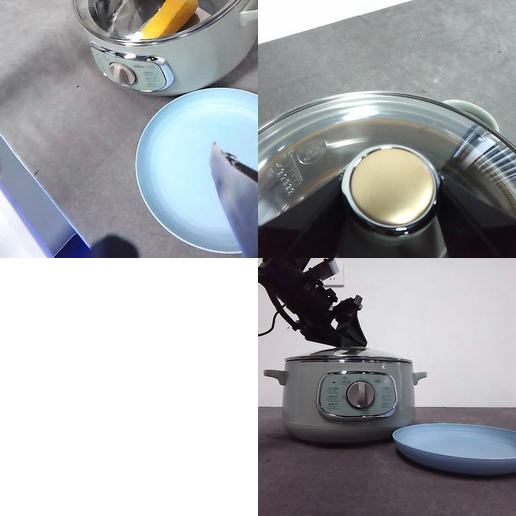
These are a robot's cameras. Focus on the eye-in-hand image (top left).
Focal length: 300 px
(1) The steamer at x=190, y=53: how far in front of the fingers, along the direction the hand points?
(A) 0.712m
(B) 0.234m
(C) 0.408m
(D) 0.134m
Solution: (B)
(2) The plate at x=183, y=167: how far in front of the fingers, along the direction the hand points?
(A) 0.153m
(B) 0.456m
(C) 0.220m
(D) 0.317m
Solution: (C)
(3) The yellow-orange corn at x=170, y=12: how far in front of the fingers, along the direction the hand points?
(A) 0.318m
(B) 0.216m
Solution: (A)
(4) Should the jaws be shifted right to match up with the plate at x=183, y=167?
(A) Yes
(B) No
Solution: (A)
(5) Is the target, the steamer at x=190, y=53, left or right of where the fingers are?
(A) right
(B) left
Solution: (A)
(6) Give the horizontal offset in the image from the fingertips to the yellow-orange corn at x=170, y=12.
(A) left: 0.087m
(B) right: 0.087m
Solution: (B)
